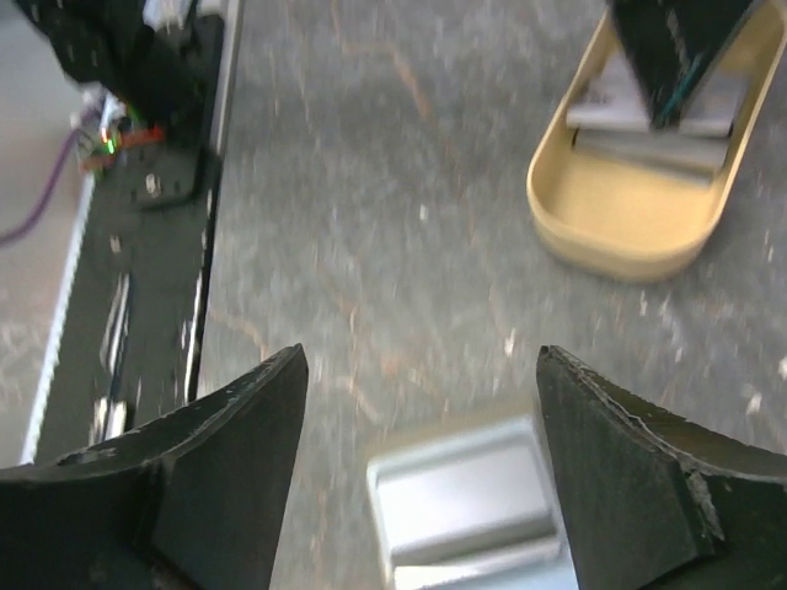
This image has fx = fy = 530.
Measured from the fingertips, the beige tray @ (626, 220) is two hundred sixteen millimetres away.
